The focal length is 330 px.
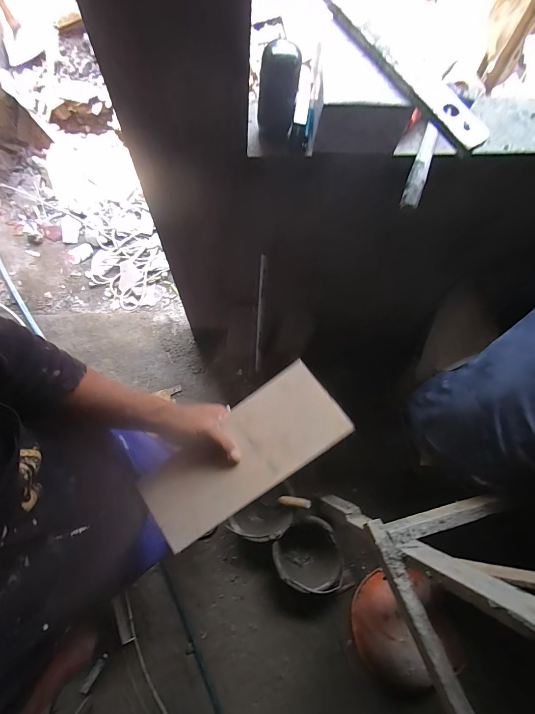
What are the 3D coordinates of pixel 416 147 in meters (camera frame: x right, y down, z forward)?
(0.286, -0.403, 0.719)

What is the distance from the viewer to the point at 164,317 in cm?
153.0

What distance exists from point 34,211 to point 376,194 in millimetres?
1726

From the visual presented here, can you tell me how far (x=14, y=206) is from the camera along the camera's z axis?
1.68 metres

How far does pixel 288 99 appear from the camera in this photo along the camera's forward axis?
63.5cm

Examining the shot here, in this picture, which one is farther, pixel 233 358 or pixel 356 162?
pixel 233 358

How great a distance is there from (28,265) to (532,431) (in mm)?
2080

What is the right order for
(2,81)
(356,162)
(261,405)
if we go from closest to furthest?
(261,405)
(356,162)
(2,81)

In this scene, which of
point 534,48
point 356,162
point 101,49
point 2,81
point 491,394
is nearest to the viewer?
point 101,49

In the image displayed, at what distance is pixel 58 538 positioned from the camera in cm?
27.3

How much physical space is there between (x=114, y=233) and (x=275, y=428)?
157.4 centimetres

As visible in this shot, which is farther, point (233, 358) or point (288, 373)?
point (233, 358)

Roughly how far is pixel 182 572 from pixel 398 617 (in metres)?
0.82

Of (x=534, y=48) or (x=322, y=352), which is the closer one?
(x=322, y=352)

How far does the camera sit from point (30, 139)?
1715 millimetres

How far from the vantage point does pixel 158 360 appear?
146.5 centimetres

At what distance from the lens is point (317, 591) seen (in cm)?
108.7

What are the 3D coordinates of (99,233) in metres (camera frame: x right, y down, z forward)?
(-0.848, -0.602, 1.649)

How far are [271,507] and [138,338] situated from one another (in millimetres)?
944

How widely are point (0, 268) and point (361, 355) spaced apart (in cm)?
180.4

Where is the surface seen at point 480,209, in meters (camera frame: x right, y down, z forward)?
(0.525, -0.359, 0.913)

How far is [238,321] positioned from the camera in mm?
1394

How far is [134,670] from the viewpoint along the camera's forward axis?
1072mm
